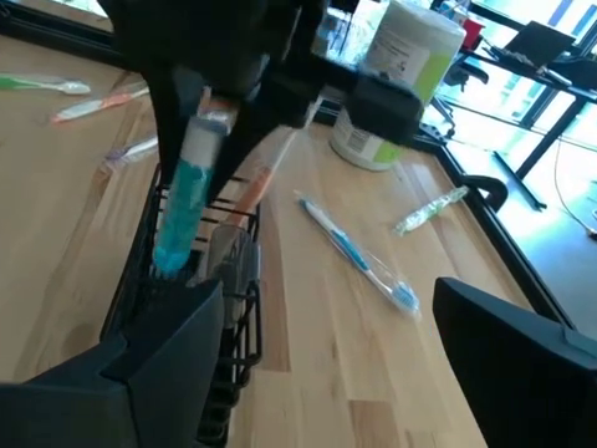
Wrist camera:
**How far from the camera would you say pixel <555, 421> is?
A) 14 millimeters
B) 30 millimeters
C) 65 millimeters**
C

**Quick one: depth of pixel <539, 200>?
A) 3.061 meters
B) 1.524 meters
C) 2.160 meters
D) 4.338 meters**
A

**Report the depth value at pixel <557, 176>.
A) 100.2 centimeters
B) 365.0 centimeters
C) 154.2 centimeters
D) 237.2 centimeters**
B

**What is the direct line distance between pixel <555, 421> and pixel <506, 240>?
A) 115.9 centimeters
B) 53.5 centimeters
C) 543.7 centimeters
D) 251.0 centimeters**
B

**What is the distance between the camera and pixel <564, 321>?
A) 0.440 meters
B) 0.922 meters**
A

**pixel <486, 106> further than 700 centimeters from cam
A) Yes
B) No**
B

